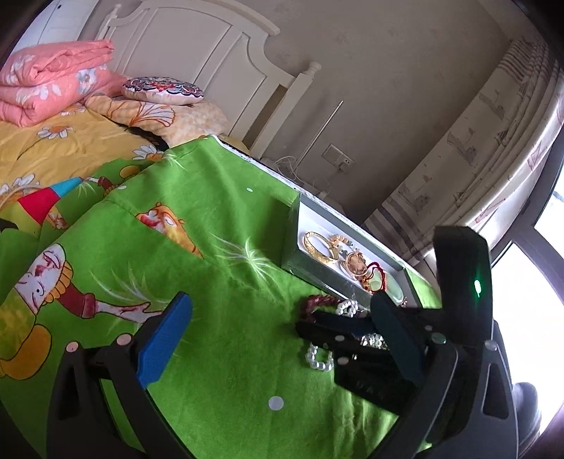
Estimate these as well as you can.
### the depth at the surface at (368, 303) in millimeters? Number only.
253

### Say which is more distant from the camera: the surface at (330, 389) or the surface at (455, 153).
surface at (455, 153)

### How far from the camera would you say the surface at (218, 227) is in millimeters? Number only.
226

